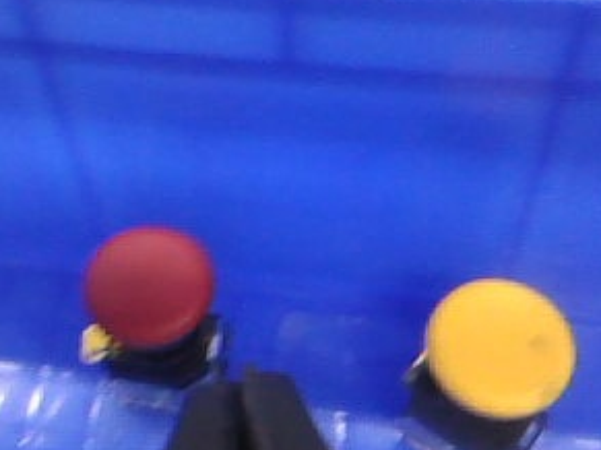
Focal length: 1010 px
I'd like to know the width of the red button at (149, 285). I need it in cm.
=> 3.6 cm
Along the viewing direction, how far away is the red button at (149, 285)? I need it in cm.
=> 28.4 cm
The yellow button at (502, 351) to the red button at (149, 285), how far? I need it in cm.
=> 9.7 cm
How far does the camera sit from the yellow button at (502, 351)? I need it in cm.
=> 26.3 cm
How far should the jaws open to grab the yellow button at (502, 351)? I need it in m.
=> 0.037 m
